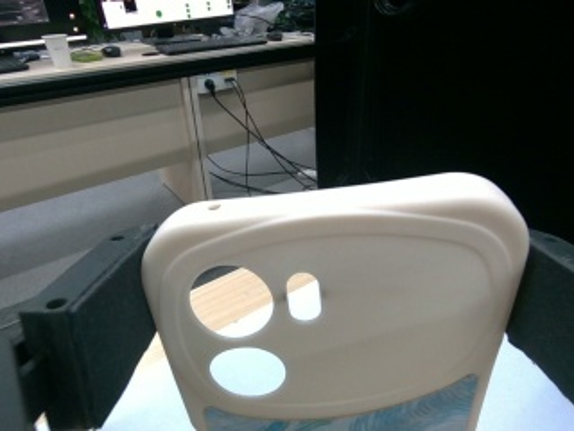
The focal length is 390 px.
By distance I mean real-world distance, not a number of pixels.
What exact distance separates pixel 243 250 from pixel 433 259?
3.9 cm

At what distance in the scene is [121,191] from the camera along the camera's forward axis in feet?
7.124

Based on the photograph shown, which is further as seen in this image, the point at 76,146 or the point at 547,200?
the point at 76,146

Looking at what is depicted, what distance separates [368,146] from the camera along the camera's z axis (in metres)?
1.446

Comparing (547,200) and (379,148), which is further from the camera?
(379,148)

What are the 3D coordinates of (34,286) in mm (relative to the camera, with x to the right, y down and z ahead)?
(-970, 273, 1504)

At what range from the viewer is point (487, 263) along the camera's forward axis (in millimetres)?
80

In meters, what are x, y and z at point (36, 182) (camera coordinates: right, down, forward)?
(-0.882, -0.117, 1.378)

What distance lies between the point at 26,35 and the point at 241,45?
31.84 inches

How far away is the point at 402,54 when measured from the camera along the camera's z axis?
3.976 ft

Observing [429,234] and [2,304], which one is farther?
[2,304]

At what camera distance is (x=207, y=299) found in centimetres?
47.6

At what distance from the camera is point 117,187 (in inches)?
86.66

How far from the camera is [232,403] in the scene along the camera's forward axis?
0.094 m

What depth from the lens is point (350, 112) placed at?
138.4 centimetres

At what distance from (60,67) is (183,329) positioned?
4.933ft

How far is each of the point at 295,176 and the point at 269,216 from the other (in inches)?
82.90
